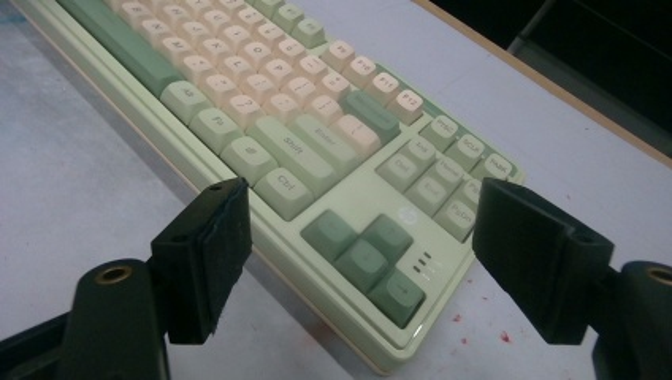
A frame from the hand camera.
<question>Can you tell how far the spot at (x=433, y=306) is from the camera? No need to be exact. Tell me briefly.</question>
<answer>Its depth is about 147 mm.</answer>
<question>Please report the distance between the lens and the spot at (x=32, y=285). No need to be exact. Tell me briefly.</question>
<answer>About 126 mm from the camera.</answer>
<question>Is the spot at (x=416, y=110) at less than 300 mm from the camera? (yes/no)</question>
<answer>Yes</answer>
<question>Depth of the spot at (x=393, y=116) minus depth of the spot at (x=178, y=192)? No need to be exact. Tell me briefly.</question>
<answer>Approximately 34 mm.</answer>
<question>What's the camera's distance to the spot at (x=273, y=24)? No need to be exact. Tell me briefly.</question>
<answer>223 mm, roughly.</answer>
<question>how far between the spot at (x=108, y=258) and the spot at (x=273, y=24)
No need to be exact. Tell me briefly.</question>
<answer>Looks like 167 mm.</answer>
